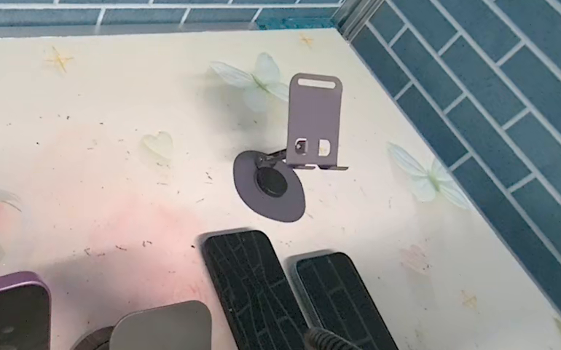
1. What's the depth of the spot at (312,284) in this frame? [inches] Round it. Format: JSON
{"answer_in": 19}
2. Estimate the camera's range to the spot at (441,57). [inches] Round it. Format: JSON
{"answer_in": 30}
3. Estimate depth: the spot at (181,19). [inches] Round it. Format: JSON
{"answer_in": 24}
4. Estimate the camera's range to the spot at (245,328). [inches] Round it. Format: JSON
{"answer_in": 16}
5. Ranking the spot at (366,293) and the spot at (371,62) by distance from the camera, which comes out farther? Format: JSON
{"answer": "spot at (371,62)"}
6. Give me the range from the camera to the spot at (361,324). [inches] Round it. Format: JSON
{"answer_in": 19}
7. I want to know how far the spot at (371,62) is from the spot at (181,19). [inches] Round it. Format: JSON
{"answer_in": 12}
